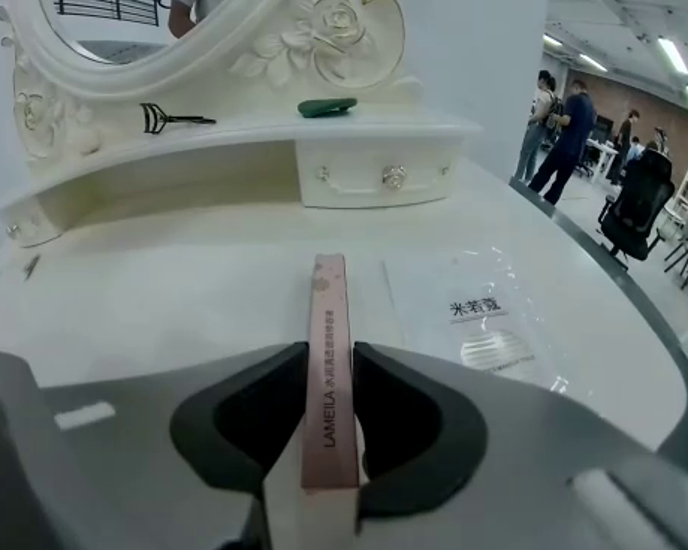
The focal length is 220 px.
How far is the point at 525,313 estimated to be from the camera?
0.14 meters

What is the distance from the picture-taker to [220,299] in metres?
0.15

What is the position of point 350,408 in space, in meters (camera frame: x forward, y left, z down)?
(0.101, -0.003, 0.063)

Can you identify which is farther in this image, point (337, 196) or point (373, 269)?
point (337, 196)

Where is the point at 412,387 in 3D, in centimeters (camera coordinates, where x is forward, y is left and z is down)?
(7.4, -2.3, 3.9)

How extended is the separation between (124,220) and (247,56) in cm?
26.4

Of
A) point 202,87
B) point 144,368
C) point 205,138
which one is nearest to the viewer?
point 144,368

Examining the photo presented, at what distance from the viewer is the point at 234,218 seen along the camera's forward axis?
0.711 ft

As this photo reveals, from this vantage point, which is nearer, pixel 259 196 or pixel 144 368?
pixel 144 368

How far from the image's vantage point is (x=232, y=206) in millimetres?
232

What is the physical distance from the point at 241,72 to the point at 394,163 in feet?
0.72

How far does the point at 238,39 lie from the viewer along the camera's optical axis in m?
0.15

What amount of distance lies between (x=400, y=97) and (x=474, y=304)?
0.27 meters

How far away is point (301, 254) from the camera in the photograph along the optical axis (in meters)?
0.18

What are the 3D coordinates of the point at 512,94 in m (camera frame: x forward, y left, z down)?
(0.277, -0.319, -0.314)

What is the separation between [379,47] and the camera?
183mm

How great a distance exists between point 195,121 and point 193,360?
8.97 inches

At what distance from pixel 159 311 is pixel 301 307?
0.11m

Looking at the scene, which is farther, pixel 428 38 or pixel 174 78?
pixel 428 38

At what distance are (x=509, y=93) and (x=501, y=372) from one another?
46.1cm

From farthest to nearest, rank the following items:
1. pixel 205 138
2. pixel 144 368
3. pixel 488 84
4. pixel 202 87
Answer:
pixel 488 84
pixel 202 87
pixel 205 138
pixel 144 368

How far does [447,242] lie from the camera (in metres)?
0.19

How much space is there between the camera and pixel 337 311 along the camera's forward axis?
0.12 metres
